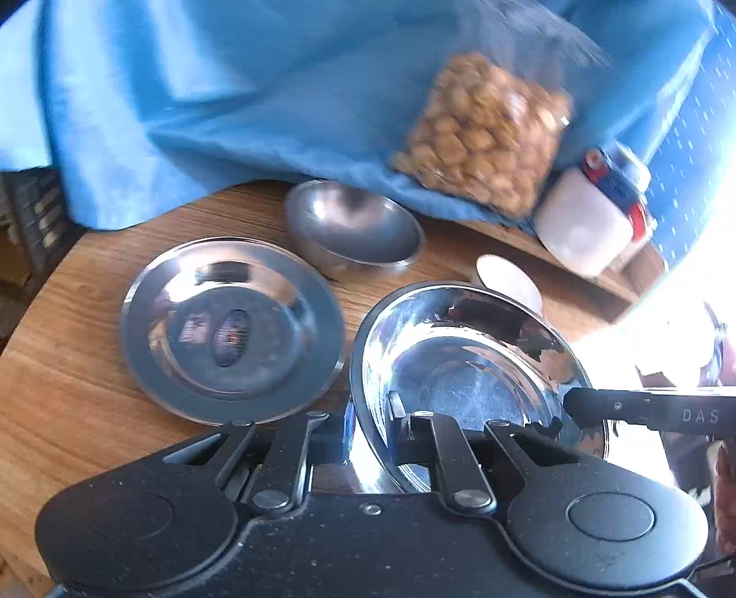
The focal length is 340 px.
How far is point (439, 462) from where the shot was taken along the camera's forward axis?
74 millimetres

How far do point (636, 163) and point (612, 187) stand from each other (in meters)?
0.052

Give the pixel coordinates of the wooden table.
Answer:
(60, 382)

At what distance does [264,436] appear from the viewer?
89mm

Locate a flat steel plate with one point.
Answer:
(230, 327)

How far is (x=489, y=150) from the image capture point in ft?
0.961

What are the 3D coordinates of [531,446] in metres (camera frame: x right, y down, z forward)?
(0.044, 0.036, 0.082)

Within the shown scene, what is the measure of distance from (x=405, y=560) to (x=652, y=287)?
21.87 inches

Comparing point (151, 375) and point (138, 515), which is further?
point (151, 375)

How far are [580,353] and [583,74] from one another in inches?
13.28

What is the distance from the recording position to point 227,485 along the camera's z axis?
0.065 meters

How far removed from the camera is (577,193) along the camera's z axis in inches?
12.13

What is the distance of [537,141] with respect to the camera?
283mm

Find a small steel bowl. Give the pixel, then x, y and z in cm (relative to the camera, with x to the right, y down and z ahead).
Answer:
[354, 226], at (-1.6, -8.6, 32.0)

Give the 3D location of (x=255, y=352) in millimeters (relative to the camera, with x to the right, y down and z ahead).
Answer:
(-81, 25, 229)

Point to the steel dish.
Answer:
(465, 368)

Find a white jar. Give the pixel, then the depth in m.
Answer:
(584, 226), 0.314 m

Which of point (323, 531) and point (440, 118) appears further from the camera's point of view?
point (440, 118)

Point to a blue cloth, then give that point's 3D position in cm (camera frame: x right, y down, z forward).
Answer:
[207, 92], at (-16.0, -21.9, 25.5)

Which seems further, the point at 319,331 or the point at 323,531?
the point at 319,331

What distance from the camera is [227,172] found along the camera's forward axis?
31.4 cm

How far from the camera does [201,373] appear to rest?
8.02 inches

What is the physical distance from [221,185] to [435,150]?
227 mm
